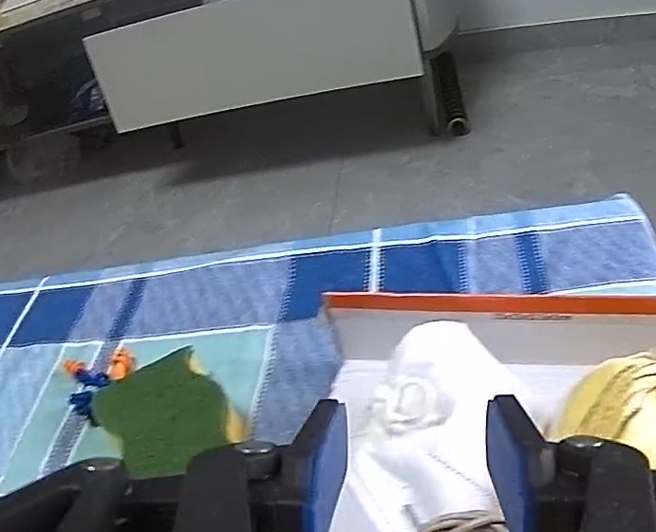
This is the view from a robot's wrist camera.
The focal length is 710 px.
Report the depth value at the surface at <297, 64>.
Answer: 4.1 feet from the camera.
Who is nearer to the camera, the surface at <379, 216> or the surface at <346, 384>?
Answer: It's the surface at <346, 384>.
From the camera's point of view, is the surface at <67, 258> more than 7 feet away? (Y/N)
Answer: N
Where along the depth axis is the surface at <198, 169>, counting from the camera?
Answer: The camera is 5.1 feet from the surface at <198, 169>.
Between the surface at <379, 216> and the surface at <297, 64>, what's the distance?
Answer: I'd say 1.0 feet.
